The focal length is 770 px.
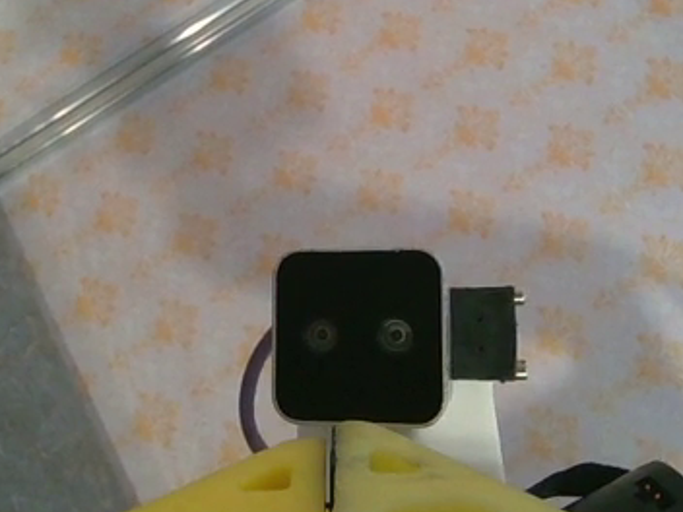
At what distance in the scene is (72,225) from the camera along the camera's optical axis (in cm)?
82.8

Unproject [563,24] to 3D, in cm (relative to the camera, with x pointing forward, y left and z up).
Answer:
(79.3, -23.6, 24.6)

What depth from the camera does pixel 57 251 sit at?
82.4cm

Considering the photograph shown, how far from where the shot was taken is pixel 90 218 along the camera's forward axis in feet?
2.711

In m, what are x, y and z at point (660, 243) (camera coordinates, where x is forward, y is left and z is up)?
(0.722, -0.301, 0.013)

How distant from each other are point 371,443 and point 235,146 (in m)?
0.755

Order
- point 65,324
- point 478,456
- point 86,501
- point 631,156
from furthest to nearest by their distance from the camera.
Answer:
point 65,324 → point 631,156 → point 86,501 → point 478,456

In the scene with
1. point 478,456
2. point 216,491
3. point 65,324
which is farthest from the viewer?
point 65,324

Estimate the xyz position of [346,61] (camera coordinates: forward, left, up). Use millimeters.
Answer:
(823, -5, 214)

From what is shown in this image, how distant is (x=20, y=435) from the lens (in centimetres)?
57.1

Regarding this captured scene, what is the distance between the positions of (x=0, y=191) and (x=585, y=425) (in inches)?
25.78

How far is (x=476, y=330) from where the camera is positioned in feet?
0.598

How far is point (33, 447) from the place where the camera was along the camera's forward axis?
0.580m

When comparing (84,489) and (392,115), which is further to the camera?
(392,115)

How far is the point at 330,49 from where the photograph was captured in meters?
0.830

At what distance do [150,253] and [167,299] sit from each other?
5.5cm

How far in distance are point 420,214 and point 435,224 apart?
19 mm

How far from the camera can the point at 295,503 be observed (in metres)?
0.074

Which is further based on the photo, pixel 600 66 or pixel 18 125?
pixel 18 125

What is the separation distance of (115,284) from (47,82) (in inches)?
9.02

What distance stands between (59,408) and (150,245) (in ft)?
0.684

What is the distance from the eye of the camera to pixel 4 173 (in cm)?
83.5

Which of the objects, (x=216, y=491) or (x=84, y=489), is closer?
(x=216, y=491)
